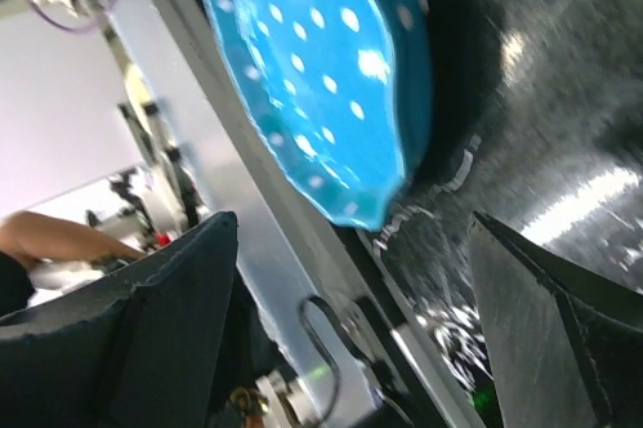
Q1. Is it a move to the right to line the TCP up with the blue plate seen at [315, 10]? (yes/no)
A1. no

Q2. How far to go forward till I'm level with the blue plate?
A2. approx. 11.8 cm

